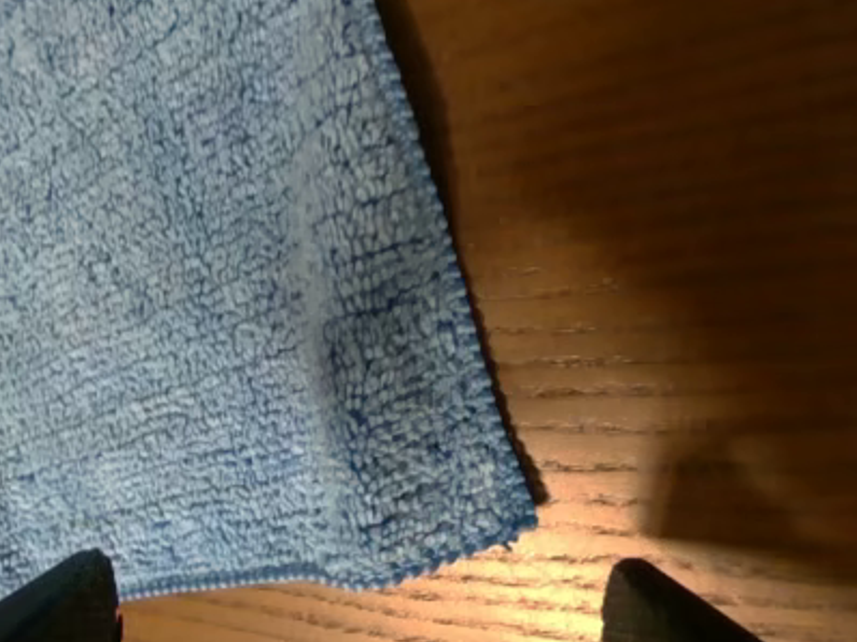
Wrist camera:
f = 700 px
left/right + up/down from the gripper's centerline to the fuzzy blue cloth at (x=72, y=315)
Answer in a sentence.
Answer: Getting the TCP in line with the fuzzy blue cloth takes 61 mm to the left and 16 mm up.
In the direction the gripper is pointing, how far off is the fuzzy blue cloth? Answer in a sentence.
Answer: The gripper's remaining advance to be level with the fuzzy blue cloth is 67 mm.
